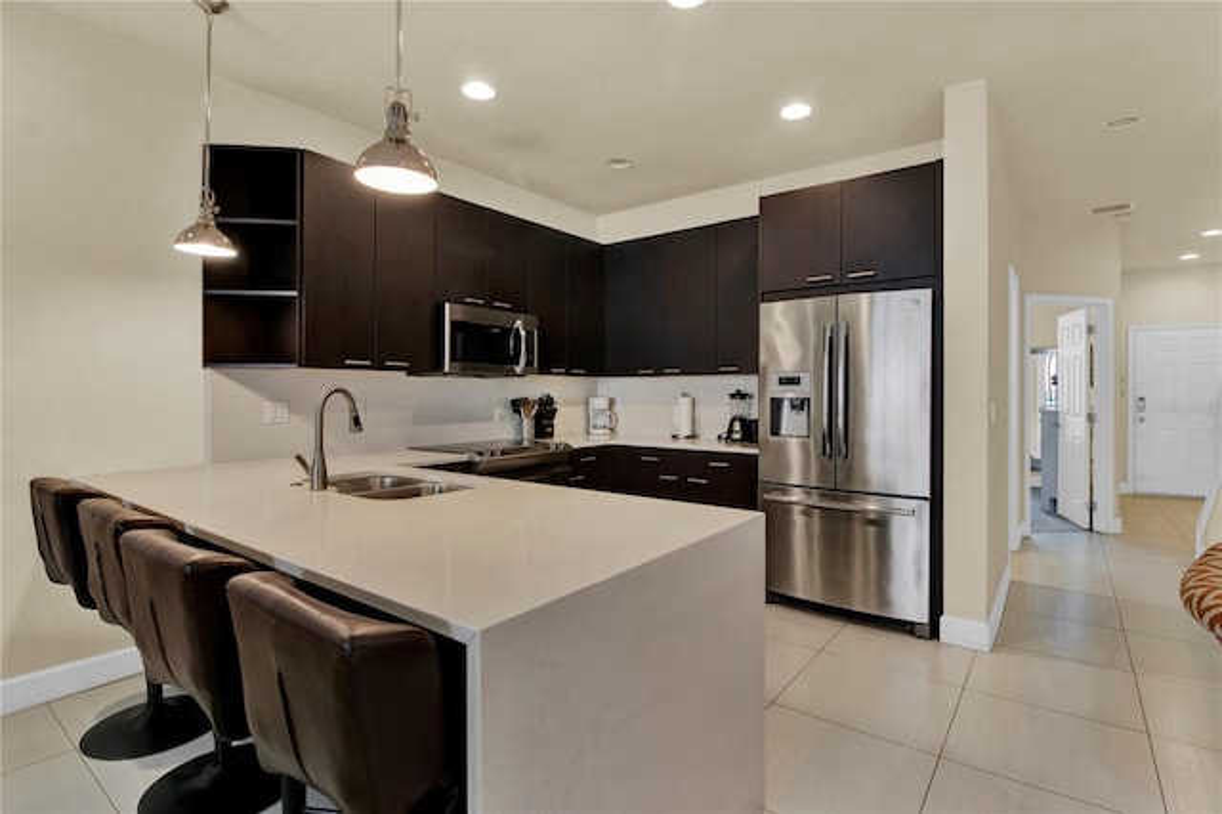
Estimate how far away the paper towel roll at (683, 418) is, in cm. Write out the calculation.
Edge pixels: (684, 393), (685, 438)
True span ≈ 34.7 cm
Span in the image = √((685 - 684)² + (438 - 393)²) = 45 px
Focal length ≈ 610 px
Distance from the camera = focal length × true span / span in the image = 610 × 34.7 / 45 = 470.4 cm
